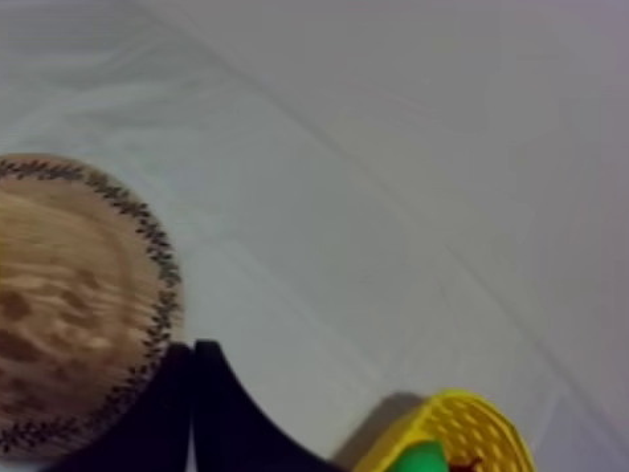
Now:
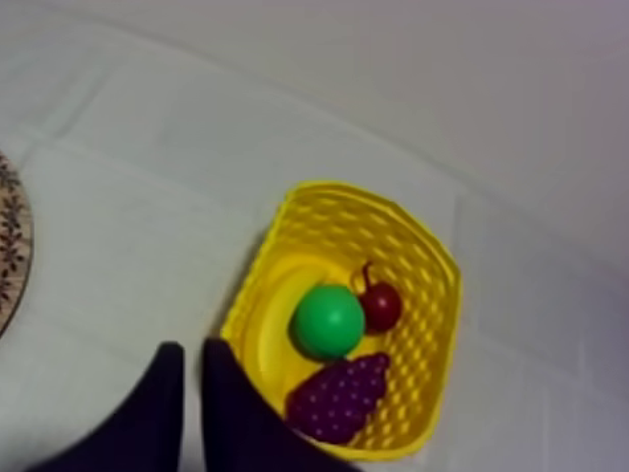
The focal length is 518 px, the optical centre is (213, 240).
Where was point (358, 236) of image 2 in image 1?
[469, 434]
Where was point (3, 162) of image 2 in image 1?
[168, 251]
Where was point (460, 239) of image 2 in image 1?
[548, 440]
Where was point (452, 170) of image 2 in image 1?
[566, 369]
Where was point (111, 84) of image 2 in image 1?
[292, 194]
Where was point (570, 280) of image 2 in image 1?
out of view
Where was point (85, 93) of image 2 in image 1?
[265, 197]
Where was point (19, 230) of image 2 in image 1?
[168, 330]
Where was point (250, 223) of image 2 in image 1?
[379, 384]
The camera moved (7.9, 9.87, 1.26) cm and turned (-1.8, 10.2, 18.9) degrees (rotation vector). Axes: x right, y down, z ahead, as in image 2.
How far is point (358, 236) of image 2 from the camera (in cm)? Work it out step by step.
Match in image 1: (469, 434)
Lens distortion: too large to triangulate
Depth by eye ≈ 46.3 cm
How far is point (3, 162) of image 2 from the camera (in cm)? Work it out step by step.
Match in image 1: (168, 251)
Lens distortion: too large to triangulate
Depth by eye ≈ 46.7 cm
